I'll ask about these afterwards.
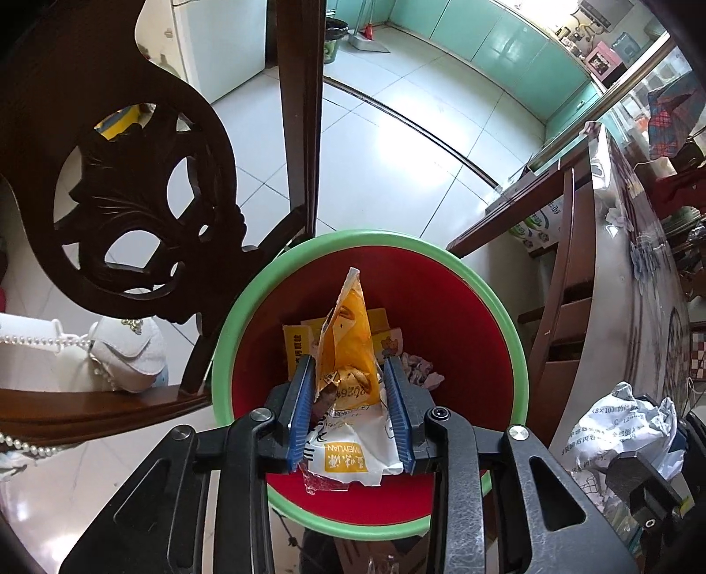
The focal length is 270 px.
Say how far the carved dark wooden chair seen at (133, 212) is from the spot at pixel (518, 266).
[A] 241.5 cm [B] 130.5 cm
B

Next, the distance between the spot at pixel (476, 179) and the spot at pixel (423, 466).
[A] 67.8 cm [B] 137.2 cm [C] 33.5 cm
B

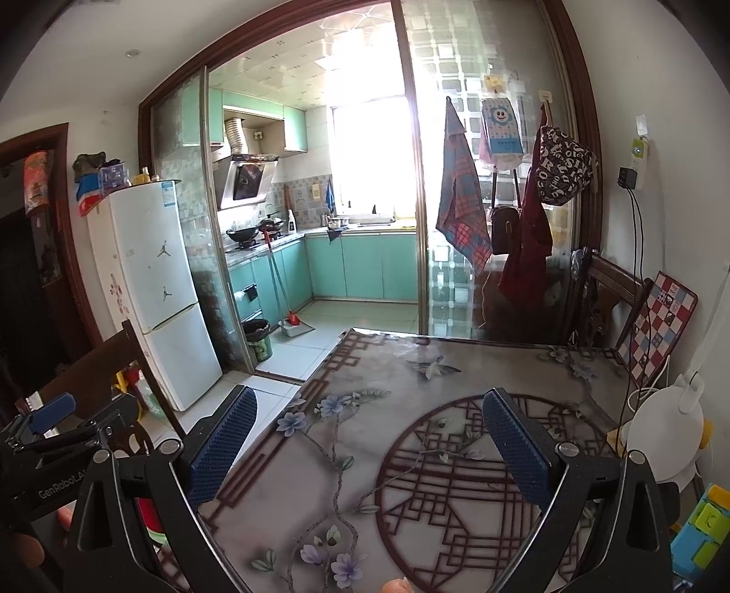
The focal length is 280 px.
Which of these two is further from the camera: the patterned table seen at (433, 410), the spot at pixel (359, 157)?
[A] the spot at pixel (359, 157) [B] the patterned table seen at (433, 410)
A

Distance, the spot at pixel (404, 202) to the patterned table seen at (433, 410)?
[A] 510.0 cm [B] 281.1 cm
B

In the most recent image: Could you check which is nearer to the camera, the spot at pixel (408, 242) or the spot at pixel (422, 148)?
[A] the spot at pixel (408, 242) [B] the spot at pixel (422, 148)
B

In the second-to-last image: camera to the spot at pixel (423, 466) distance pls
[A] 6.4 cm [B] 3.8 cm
A

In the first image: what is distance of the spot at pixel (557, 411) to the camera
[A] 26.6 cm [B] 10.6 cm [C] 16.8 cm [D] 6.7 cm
C

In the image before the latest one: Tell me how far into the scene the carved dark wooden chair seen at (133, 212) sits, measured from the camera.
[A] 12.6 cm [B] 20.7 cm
A

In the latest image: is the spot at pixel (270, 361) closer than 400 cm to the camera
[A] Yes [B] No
A

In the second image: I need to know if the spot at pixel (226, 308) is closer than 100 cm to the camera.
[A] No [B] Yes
A

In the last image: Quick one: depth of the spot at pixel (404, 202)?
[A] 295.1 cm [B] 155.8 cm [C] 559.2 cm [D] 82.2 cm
A

